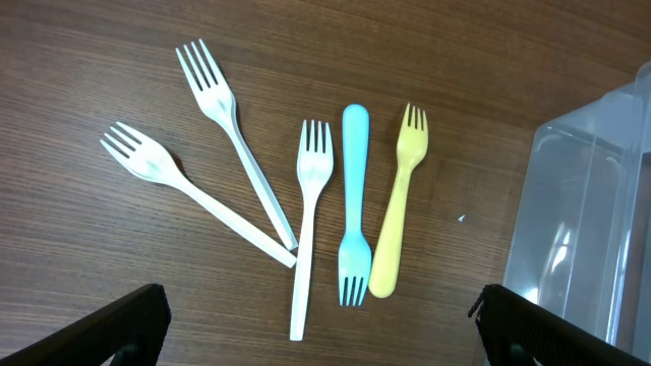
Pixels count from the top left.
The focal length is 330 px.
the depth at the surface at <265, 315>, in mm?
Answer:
The depth is 241 mm.
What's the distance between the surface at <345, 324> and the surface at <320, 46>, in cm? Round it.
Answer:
Best guess: 23 cm.
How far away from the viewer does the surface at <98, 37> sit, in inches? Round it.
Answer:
10 in.
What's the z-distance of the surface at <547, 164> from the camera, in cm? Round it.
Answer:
Close to 30 cm.
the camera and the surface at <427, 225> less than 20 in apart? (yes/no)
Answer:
yes
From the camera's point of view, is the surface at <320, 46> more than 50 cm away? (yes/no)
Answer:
no
